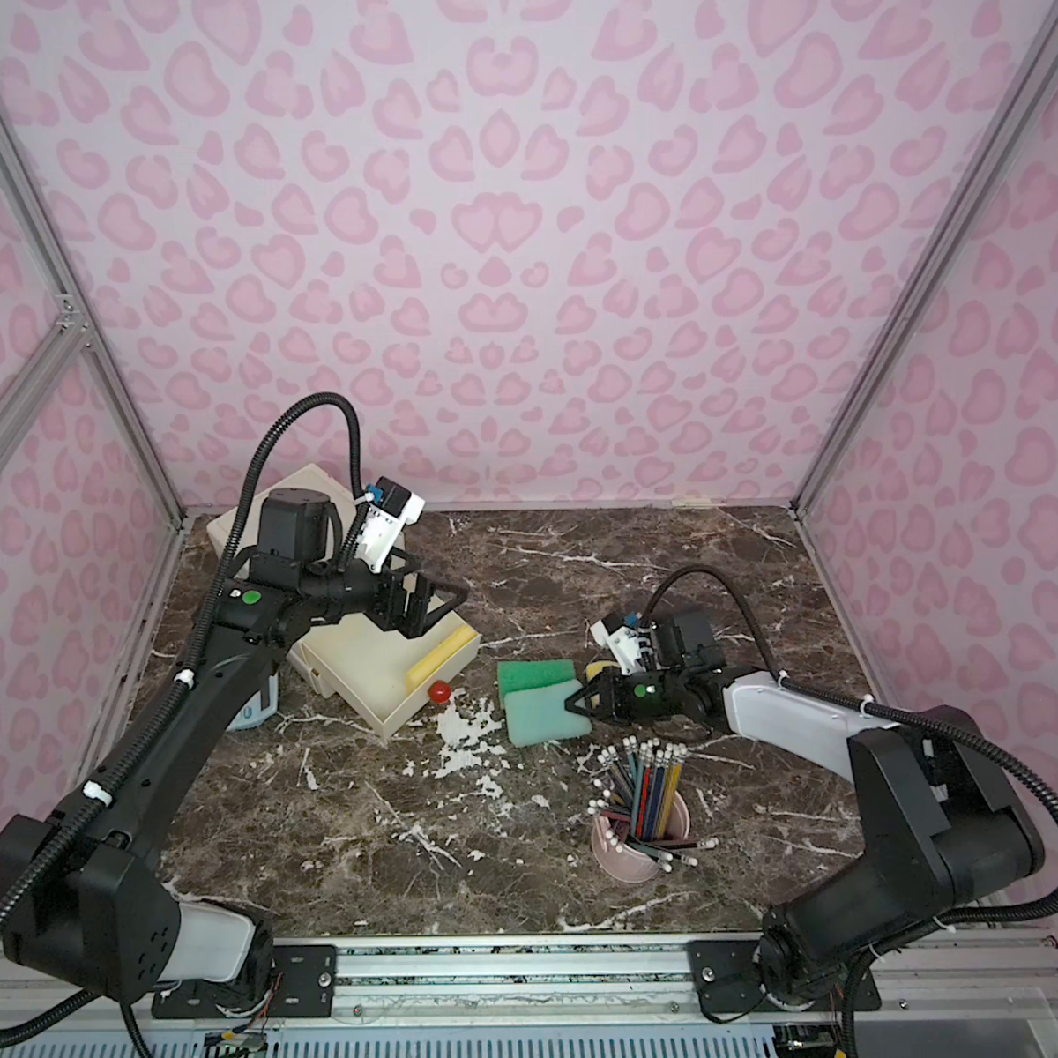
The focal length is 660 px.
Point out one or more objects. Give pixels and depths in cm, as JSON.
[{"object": "pink pencil cup", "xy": [619, 864], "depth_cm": 82.5}, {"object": "bundle of coloured pencils", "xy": [636, 785], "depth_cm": 77.7}]
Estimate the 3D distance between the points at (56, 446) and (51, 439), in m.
0.02
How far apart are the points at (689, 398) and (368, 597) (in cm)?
71.6
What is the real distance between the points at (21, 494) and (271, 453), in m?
0.54
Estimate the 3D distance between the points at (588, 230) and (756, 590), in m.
0.64
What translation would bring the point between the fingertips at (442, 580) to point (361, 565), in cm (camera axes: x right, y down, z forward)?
-8.2, -1.8, -7.5
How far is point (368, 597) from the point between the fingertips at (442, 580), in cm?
11.4
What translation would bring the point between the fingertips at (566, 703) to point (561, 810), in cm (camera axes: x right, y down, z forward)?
-1.1, 13.7, -2.6
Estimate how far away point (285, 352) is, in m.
1.03
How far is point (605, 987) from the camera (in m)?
0.75
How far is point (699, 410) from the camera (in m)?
1.12
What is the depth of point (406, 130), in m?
0.81
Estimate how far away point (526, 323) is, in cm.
100.1
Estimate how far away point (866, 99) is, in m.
0.78
